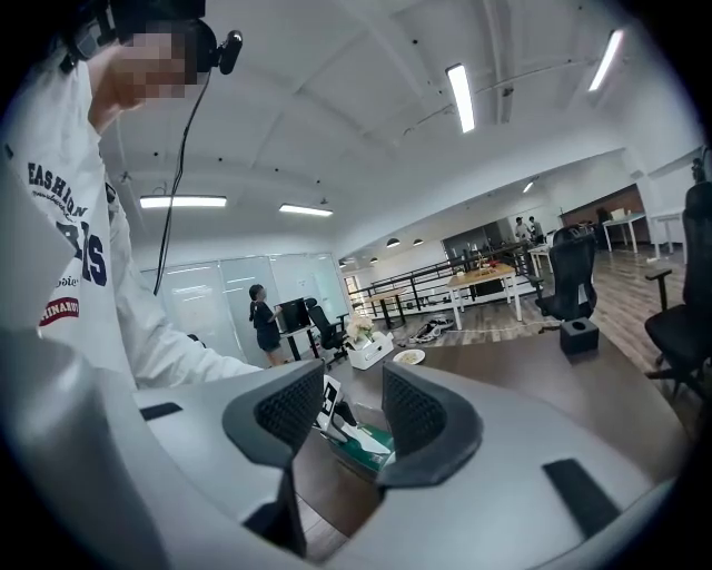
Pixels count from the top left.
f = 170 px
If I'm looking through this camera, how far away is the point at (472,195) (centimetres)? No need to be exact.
286 centimetres
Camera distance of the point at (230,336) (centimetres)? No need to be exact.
261 centimetres
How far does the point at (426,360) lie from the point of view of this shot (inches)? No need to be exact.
27 inches
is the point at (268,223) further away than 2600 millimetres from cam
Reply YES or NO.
YES
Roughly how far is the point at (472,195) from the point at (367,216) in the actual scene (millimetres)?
2664 millimetres
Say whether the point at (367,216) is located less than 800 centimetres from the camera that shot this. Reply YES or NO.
YES
